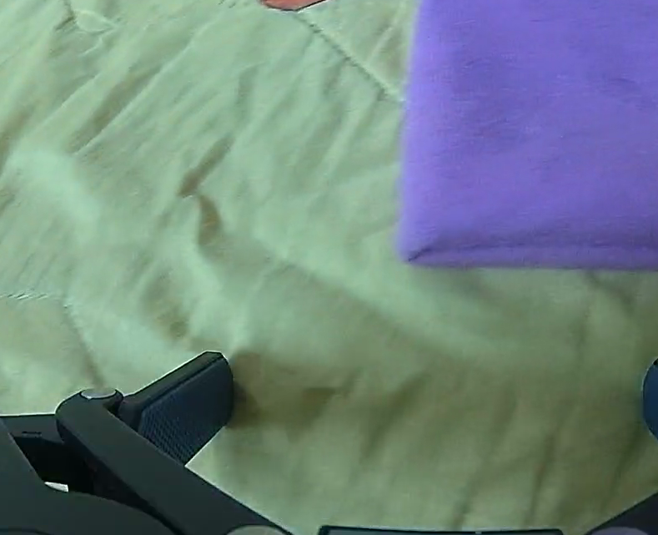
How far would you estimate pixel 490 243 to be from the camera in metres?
0.151

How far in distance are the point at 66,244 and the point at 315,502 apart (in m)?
0.110

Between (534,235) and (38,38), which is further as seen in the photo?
(38,38)

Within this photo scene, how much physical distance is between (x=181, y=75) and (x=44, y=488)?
0.590 feet

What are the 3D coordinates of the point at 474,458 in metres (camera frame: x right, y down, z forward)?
(0.032, 0.044, 0.135)

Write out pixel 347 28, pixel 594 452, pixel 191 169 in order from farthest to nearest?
pixel 347 28 → pixel 191 169 → pixel 594 452

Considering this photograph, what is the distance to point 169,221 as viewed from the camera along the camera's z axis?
7.22 inches

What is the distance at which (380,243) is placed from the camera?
0.560 ft

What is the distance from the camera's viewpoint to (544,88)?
0.164 meters

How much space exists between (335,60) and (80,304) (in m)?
0.121

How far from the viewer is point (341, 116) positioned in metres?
0.199

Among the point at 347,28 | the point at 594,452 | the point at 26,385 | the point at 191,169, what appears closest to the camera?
the point at 594,452

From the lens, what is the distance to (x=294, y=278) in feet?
0.551

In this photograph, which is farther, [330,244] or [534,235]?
[330,244]

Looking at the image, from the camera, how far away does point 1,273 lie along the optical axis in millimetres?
181

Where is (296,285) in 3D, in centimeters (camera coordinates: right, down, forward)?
(-0.9, 0.5, 16.7)

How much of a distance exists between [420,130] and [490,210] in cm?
3.1

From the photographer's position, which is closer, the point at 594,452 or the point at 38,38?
the point at 594,452

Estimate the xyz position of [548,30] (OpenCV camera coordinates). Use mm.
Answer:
(67, -74, 174)

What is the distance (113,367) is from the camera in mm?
160

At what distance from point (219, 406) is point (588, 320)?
0.093 m

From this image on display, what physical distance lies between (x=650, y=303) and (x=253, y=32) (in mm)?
173

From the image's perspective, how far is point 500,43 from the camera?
0.567ft
